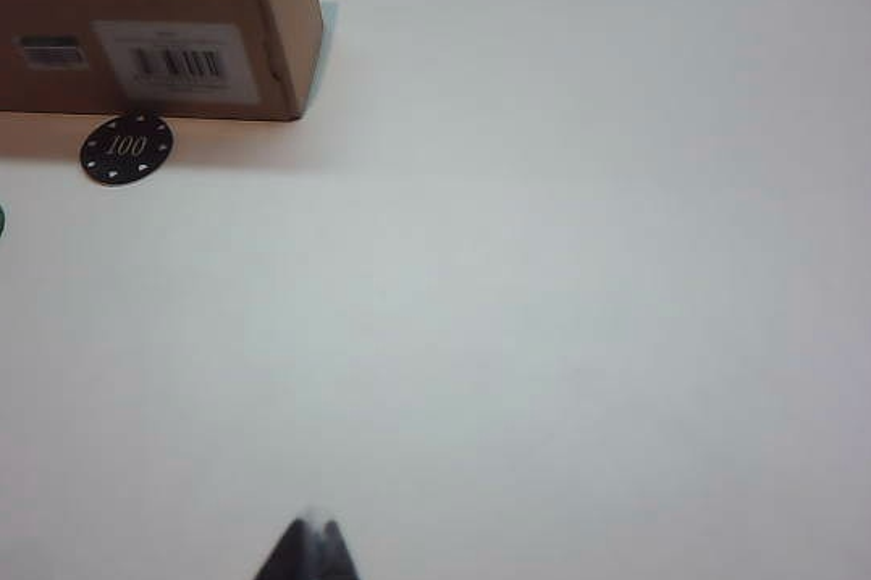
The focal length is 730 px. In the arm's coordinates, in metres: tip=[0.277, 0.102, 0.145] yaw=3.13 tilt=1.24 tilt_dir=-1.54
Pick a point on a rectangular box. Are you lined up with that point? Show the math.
Rectangular box: pixel (68, 52)
Where the gripper would land, going straight down: below the image
Offset right in the image ≈ -0.135 m
Offset up in the image ≈ 0.215 m
Image right, in the arm's axes = (cos(yaw), sin(yaw)) = (cos(3.13), sin(3.13)) = (-1.000, 0.012)
Image up, in the arm's axes = (-sin(yaw), cos(yaw)) = (-0.012, -1.000)
Move = offset right × image right + offset up × image up = -0.135 × (-1.000, 0.012) + 0.215 × (-0.012, -1.000) = (0.132, -0.217) m
Target = tip + move = (0.277, 0.102) + (0.132, -0.217) = (0.409, -0.115) m
Length of the move = √(0.132² + (-0.217)²) = 0.254 m
Lined up (within 0.02 m)? 0.254 ≥ 0.02, so no
